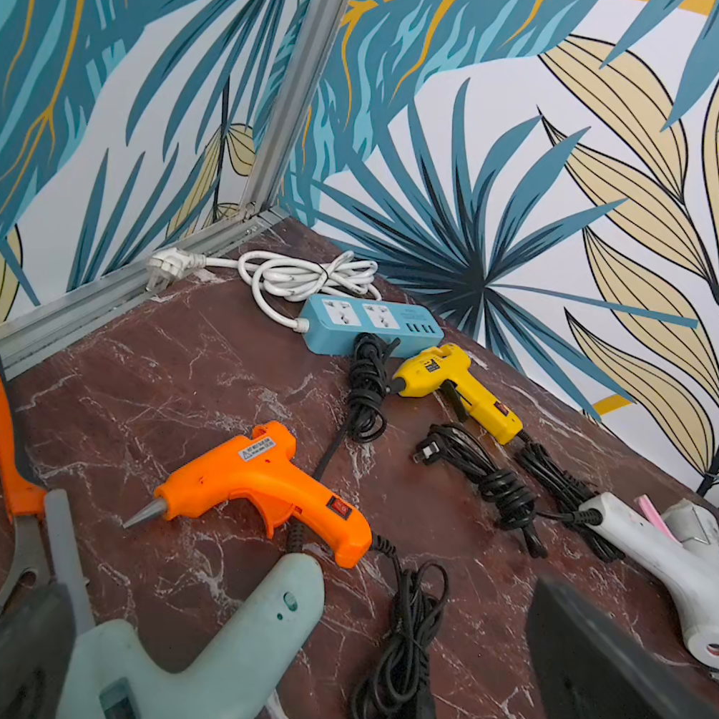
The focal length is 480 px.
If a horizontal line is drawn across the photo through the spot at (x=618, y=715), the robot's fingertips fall above it.
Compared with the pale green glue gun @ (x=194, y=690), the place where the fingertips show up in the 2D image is higher.
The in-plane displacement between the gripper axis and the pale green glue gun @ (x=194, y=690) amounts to 5 cm to the left and 14 cm down.
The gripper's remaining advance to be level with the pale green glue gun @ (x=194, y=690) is 6 cm.
